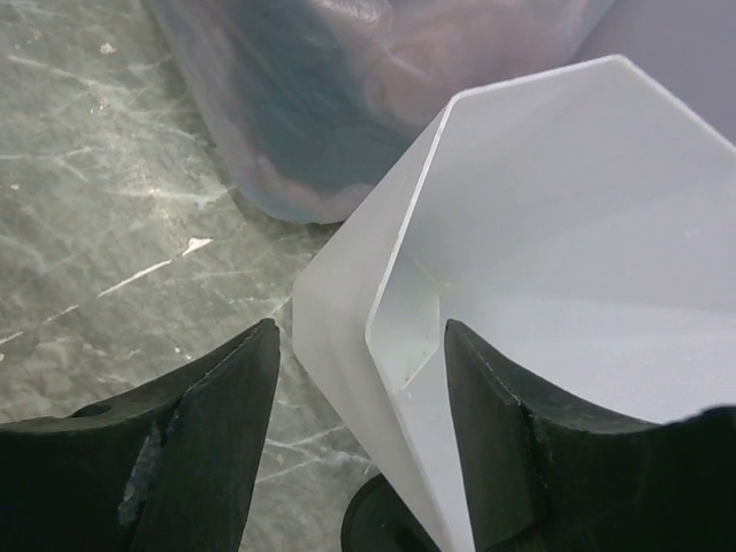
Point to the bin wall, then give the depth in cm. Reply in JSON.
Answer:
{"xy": [552, 230], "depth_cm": 29.5}

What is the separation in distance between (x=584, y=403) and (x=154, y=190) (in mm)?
384

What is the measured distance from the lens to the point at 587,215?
272 millimetres

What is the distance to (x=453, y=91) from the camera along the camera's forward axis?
0.259 meters

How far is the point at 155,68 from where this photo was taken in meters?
0.387

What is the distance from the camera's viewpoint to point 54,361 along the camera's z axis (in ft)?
1.126

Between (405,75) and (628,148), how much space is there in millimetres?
122

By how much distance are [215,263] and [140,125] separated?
0.431 ft

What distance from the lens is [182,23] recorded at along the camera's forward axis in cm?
27.5

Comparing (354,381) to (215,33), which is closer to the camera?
(354,381)

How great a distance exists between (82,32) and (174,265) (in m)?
0.204

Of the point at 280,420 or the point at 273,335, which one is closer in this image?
the point at 273,335

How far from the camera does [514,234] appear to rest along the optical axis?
31.5cm

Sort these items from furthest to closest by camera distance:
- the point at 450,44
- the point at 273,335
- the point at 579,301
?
the point at 579,301 > the point at 450,44 > the point at 273,335

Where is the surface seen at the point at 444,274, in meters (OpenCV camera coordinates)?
(0.064, 0.001, 0.428)

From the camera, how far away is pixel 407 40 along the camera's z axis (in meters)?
0.236

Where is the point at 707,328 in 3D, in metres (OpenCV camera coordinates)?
(0.185, 0.031, 0.251)

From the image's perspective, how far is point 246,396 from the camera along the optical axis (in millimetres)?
113
